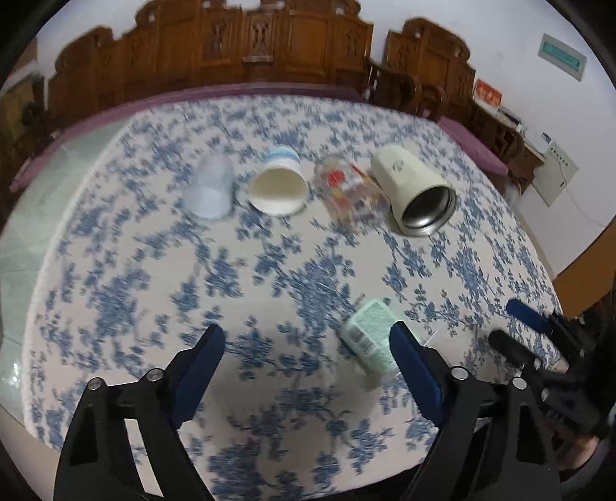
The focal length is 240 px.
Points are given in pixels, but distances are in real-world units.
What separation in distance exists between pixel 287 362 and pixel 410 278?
0.177m

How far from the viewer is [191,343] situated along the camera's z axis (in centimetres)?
19.5

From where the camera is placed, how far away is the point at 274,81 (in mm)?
973

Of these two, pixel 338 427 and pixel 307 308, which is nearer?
pixel 338 427

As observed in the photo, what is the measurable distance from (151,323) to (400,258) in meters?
0.298

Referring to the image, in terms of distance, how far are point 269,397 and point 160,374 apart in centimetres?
13.7

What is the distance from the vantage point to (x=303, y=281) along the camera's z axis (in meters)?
0.250

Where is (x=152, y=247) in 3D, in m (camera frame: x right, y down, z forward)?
(-0.189, -0.017, 0.243)

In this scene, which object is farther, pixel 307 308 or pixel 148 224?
pixel 148 224

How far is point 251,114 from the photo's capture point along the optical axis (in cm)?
46.7

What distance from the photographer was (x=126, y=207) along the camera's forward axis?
0.271 meters

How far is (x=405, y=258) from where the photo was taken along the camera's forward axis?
288 millimetres

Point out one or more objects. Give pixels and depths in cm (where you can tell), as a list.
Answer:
- frosted cup (210,187): 25.2 cm
- pale green cup (372,337): 17.6 cm
- white paper cup (279,185): 26.6 cm
- clear printed glass (349,189)
- cream steel-lined tumbler (414,191): 25.1 cm

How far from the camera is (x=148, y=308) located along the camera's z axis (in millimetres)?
204

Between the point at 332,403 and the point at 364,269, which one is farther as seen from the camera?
the point at 364,269

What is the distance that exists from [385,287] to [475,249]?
209 mm

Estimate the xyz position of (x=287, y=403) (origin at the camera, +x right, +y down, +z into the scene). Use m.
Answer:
(-0.018, 0.123, 0.180)

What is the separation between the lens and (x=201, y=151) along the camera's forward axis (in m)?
0.362
